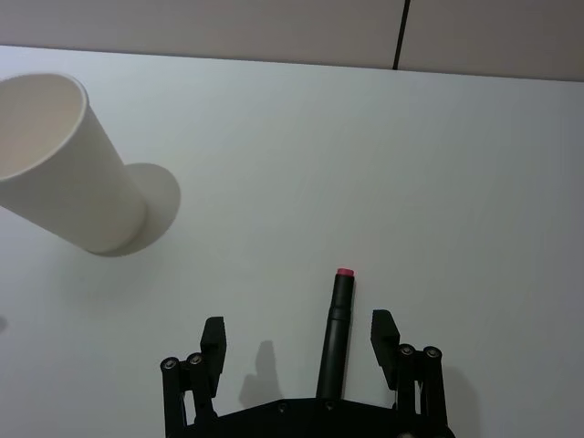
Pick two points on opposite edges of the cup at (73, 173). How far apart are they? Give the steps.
Real size ≈ 11.3 cm
Opposite edges: (73, 78), (73, 243)
Size in pixels = 243 - 78 = 165 px
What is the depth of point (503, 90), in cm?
32.7
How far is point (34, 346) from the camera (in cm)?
25.2
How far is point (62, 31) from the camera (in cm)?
39.5
